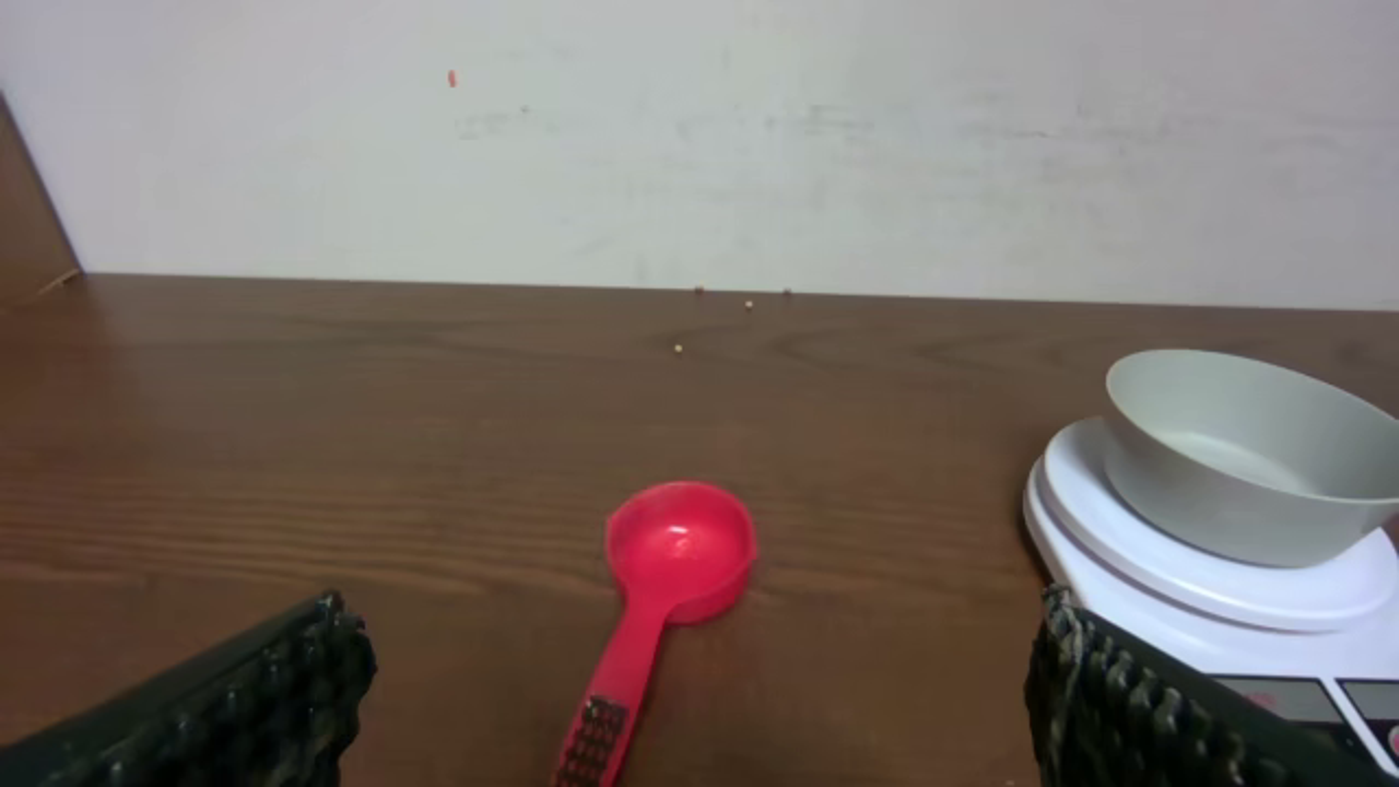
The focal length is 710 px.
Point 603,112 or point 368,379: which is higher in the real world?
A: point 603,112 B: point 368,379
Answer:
A: point 603,112
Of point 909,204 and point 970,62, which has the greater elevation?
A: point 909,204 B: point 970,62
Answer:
B: point 970,62
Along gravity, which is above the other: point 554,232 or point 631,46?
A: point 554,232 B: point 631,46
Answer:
B: point 631,46
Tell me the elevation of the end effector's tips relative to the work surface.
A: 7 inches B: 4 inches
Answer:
A: 7 inches
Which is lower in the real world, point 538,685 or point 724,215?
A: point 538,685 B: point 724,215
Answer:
A: point 538,685
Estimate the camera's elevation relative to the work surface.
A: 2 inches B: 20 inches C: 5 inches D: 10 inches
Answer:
D: 10 inches
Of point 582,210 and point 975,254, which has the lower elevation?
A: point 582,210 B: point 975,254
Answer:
B: point 975,254
